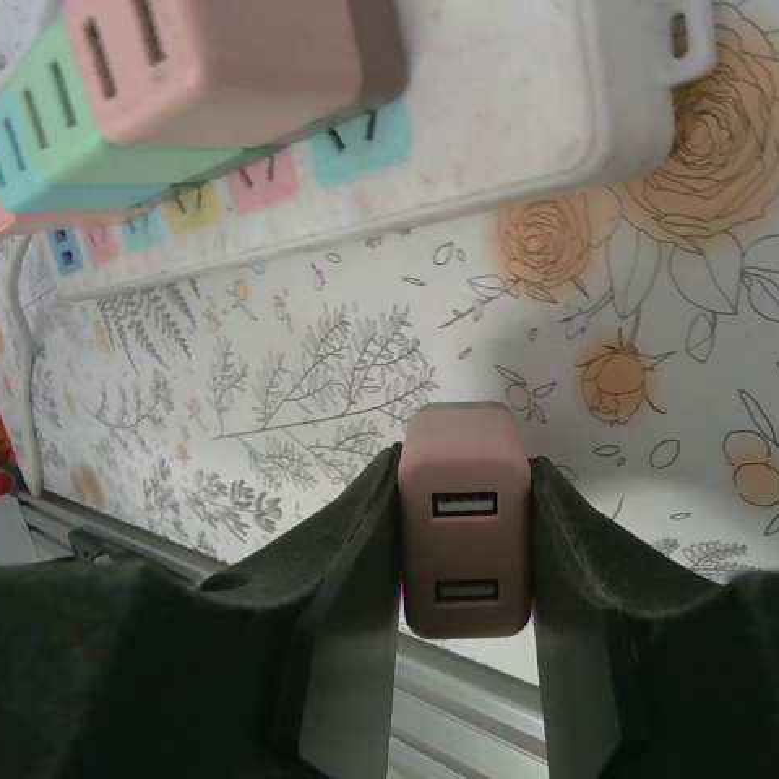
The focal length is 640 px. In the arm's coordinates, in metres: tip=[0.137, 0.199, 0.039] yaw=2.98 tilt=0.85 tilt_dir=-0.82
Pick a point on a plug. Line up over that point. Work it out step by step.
Plug: pixel (177, 72)
Going straight down, the gripper lands at: (542, 428)
Gap right in the image ≈ -0.016 m
Gap up in the image ≈ 0.082 m
Image right, in the arm's axes = (cos(yaw), sin(yaw)) = (cos(2.98), sin(2.98)) = (-0.987, 0.161)
Image up, in the arm's axes = (-sin(yaw), cos(yaw)) = (-0.161, -0.987)
Move = gap right × image right + gap up × image up = -0.016 × (-0.987, 0.161) + 0.082 × (-0.161, -0.987) = (0.003, -0.084) m
Goal = tip + move = (0.137, 0.199) + (0.003, -0.084) = (0.140, 0.115) m
Length of the move = √(0.003² + (-0.084)²) = 0.084 m
Lined up already (within 0.02 m)? 0.084 ≥ 0.02, so no
